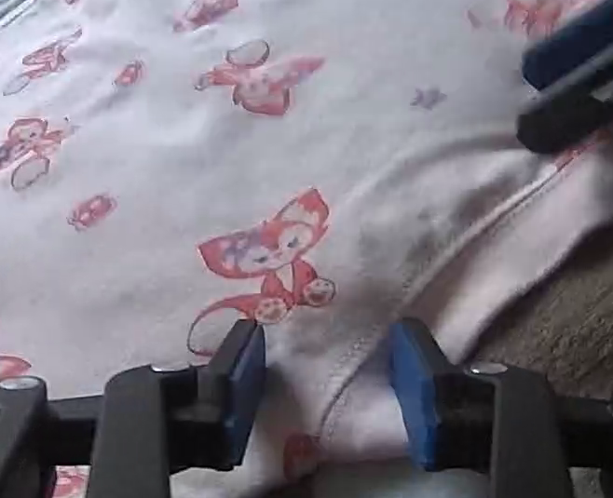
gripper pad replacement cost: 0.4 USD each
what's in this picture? Black gripper jaws with blue pads are over a pale pink fabric printed with red cartoon animals, with a brown surface showing at the right.
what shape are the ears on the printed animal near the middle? They're big and roughly triangular.
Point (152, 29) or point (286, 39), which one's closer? Point (286, 39)
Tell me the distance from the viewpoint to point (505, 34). 22.2 cm
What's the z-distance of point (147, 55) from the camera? 28.3 cm
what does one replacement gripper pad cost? 0.4 USD
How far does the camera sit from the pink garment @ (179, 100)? 25.0 cm
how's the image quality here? a bit soft and low-res
